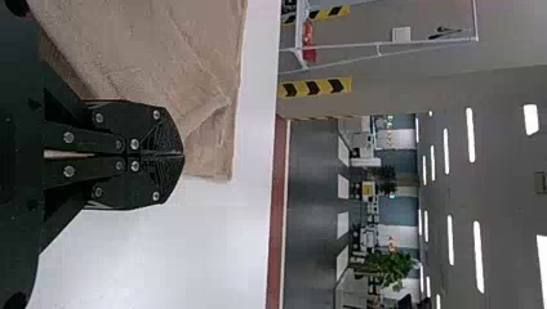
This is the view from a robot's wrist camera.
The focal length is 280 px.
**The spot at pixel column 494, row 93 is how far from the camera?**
211 cm

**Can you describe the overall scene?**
The view is turned on its side, with a dark gripper and a brown cloth on a white surface at the left. Beyond the surface is a large room with rows of bright ceiling lights, some greenery and what look like desks. Yellow and black striped markings and a pale metal frame are also visible.

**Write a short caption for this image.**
A black gripper hovers by a brown cloth on a white table in a large indoor space.

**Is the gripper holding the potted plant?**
No, it isn't.

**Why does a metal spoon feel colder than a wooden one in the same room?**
Metal conducts heat away from your hand faster than wood does.

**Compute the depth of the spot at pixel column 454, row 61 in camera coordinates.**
188 cm

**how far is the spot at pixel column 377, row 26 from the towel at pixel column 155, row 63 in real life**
220 cm

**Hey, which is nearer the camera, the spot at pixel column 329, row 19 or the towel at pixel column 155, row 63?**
The towel at pixel column 155, row 63

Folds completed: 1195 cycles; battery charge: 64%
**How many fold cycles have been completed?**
1195 fold cycles have been completed.

